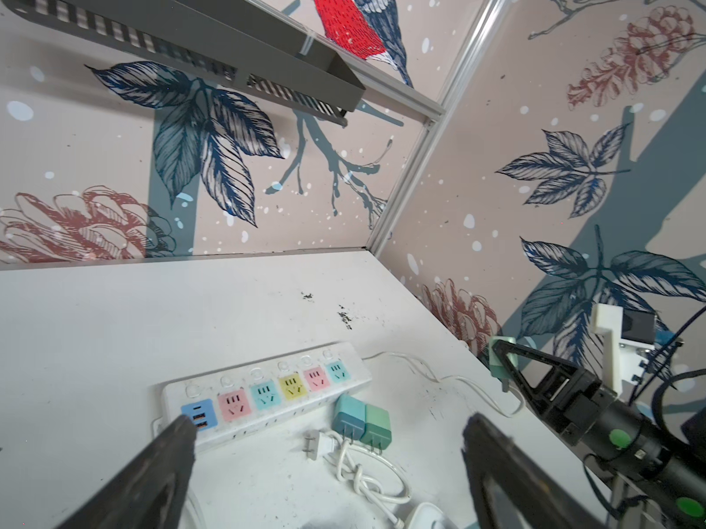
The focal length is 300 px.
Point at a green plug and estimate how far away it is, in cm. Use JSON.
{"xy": [378, 430], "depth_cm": 42.2}
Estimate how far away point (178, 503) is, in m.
0.084
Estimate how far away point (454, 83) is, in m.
0.756
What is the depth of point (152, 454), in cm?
7.5
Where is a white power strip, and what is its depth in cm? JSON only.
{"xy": [234, 401], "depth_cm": 37.1}
